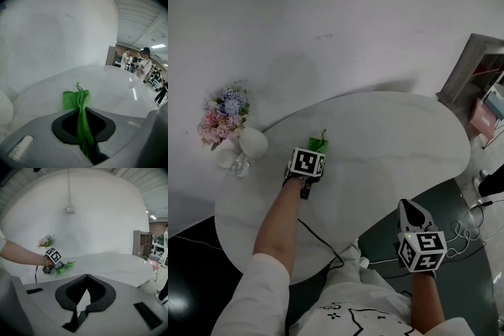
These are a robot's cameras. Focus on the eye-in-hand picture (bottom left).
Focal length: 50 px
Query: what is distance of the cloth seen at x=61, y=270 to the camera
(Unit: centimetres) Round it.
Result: around 34 cm
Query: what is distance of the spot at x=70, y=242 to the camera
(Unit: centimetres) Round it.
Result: around 57 cm
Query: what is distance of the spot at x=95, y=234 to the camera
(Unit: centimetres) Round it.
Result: around 57 cm
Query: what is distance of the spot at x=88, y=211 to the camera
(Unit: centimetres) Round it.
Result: around 49 cm
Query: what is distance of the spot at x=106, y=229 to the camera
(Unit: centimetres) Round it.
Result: around 56 cm
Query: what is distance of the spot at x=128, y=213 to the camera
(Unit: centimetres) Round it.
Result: around 51 cm
